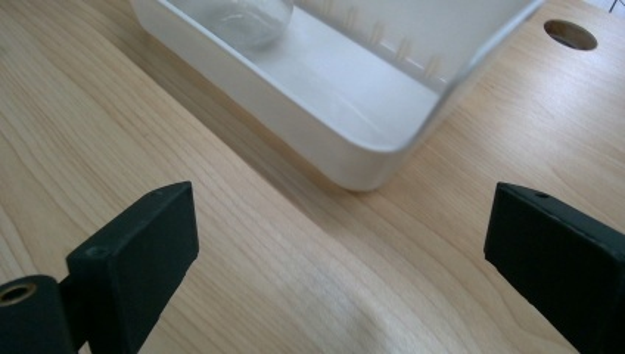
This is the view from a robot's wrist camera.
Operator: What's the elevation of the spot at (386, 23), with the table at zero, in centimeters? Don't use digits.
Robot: Two centimetres.
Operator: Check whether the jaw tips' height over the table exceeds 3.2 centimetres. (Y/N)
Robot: Y.
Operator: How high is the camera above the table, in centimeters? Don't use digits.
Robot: Fifteen centimetres.
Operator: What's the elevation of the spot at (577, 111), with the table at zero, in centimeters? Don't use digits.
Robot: Zero centimetres.
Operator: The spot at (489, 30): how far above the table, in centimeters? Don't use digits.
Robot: Five centimetres.
